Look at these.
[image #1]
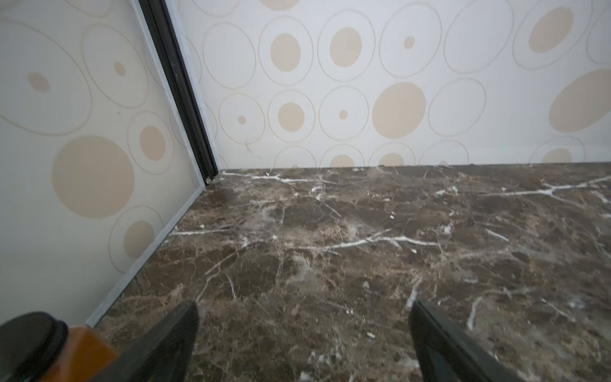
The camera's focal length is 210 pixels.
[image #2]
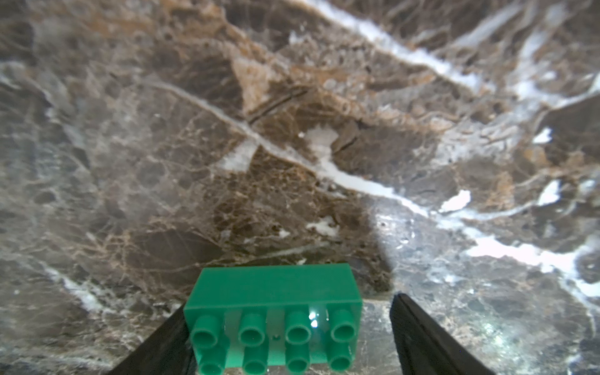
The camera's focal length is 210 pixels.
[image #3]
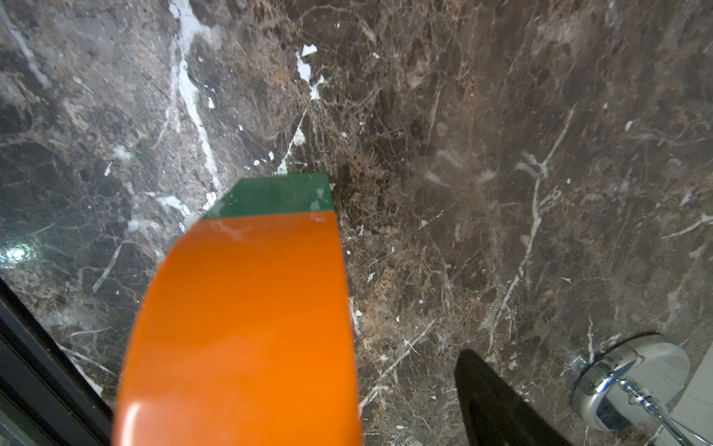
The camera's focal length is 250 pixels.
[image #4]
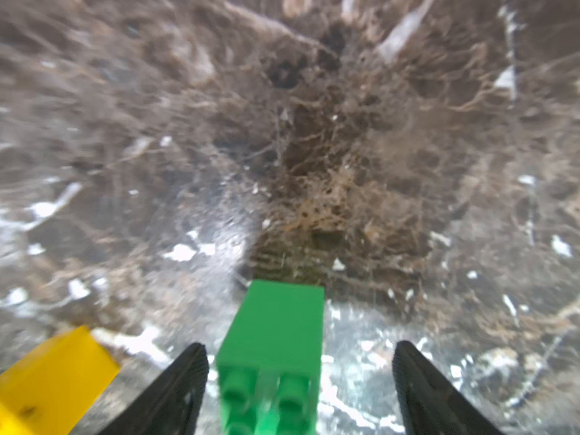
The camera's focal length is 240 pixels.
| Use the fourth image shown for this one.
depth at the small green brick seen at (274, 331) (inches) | 3.3 |
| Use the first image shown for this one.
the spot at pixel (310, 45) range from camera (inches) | 15.7 |
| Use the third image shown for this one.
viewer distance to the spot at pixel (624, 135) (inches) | 7.9 |
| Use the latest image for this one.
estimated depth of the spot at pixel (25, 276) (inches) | 5.0 |
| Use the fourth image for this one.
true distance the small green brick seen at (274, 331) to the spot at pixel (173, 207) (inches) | 2.4 |
